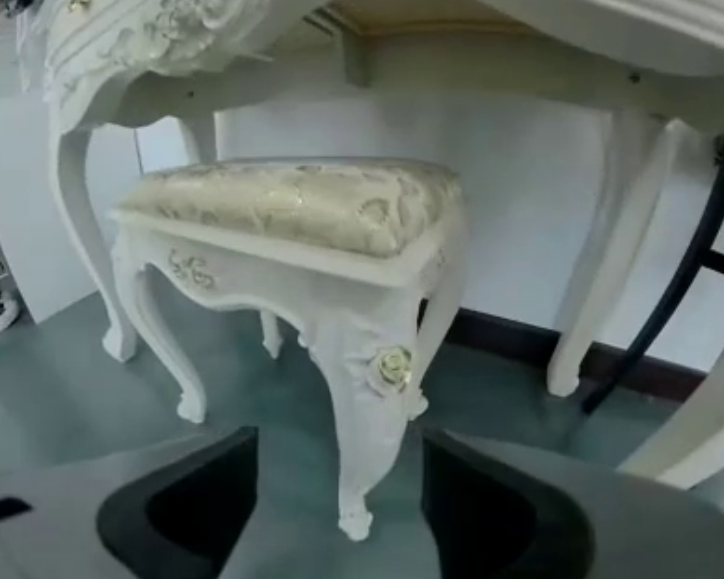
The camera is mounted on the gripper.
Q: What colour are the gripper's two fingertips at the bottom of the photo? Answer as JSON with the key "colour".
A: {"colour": "black"}
Q: What is the distance between the camera and the spot at pixel x=134, y=66?
A: 6.6 in
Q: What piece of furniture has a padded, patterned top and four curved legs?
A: A stool
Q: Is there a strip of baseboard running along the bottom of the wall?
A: Yes, a dark baseboard runs along the bottom of the wall.
